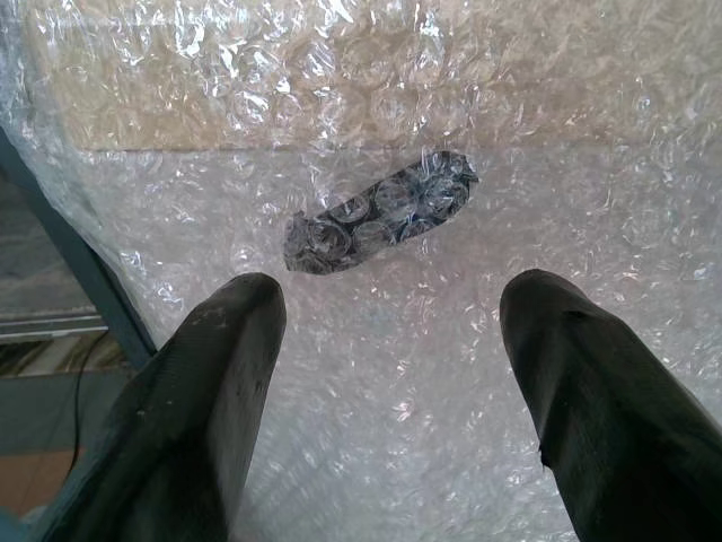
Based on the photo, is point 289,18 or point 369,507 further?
point 369,507

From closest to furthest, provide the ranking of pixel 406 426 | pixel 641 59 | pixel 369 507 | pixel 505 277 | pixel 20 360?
pixel 641 59, pixel 505 277, pixel 406 426, pixel 369 507, pixel 20 360

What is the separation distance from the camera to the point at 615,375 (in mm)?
64

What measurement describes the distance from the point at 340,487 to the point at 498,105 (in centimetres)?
15.3

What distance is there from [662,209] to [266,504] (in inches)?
7.80

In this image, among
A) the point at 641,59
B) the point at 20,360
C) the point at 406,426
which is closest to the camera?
the point at 641,59

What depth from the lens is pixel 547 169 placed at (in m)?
0.11

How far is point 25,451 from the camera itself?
812mm

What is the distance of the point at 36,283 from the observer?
1.03 metres

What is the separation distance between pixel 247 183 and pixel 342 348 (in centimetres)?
5.8

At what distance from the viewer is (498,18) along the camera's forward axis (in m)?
0.09

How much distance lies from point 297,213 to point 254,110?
0.086 feet

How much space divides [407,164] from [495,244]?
0.03 metres

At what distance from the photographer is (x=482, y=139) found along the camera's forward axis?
104 mm

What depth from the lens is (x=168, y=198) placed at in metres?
0.12

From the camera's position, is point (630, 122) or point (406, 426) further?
point (406, 426)

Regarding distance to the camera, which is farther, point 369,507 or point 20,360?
point 20,360

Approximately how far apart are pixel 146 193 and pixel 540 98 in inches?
3.84

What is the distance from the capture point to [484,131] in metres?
0.10

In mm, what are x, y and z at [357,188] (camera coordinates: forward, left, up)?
(109, 3, 19)

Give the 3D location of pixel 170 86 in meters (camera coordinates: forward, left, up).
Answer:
(0.101, 0.044, 0.041)

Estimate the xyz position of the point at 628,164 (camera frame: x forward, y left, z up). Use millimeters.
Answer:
(107, -61, 24)

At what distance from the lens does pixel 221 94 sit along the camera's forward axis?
10.2 centimetres
